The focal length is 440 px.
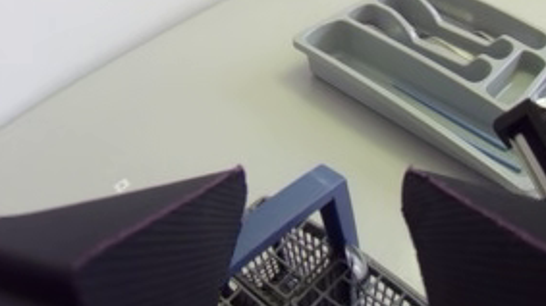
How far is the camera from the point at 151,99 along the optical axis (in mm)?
615

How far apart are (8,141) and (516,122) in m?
0.67

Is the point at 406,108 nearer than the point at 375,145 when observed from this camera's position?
Yes

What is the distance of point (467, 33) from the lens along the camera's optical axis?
584mm

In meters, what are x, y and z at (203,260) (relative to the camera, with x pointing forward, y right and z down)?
(0.091, -0.015, 0.023)

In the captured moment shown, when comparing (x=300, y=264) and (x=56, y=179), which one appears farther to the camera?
(x=56, y=179)

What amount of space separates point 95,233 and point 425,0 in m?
0.72

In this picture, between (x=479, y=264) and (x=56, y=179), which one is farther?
(x=56, y=179)

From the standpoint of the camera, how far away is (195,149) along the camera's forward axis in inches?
21.08

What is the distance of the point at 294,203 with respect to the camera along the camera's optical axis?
0.662 feet

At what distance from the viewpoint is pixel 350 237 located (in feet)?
0.84

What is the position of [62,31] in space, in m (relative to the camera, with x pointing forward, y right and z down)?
(0.634, -0.346, -0.180)

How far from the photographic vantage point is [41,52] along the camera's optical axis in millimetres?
627

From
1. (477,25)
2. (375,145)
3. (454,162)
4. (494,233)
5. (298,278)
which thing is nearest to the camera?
(494,233)

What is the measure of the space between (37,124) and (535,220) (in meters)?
0.69

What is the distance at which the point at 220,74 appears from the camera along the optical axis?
2.079 ft

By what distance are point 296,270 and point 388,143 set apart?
0.27 metres

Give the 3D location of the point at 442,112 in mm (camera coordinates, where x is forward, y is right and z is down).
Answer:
(513, 210, -46)

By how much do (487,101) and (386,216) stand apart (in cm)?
18.1

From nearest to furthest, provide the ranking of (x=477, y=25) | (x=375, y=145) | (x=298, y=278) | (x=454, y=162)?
1. (x=298, y=278)
2. (x=454, y=162)
3. (x=375, y=145)
4. (x=477, y=25)

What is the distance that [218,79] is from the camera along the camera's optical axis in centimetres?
62.5

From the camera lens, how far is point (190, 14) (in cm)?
78.5

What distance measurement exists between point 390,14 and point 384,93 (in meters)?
0.18
